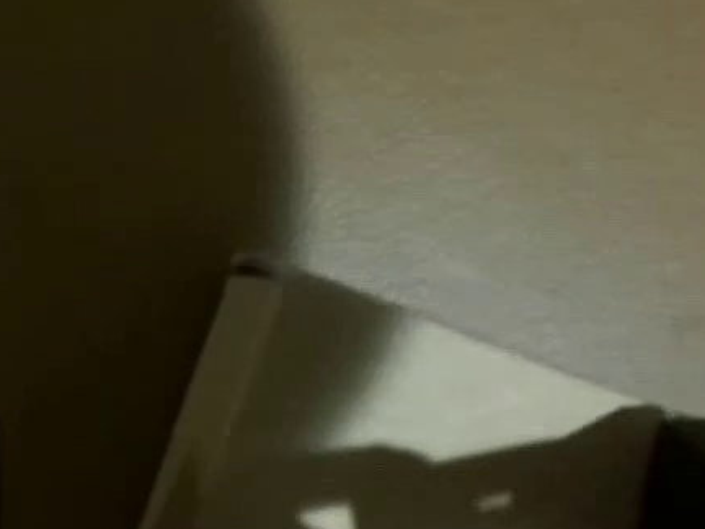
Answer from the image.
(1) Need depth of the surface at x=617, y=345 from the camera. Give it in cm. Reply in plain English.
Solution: 22.6 cm or so.
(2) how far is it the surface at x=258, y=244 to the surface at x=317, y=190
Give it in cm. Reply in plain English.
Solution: Best guess: 1.5 cm.
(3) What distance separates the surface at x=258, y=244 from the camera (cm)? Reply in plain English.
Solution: About 21.0 cm.
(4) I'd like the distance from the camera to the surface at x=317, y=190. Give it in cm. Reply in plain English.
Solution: Roughly 21.6 cm.
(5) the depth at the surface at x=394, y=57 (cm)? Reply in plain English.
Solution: It's 22.4 cm away.
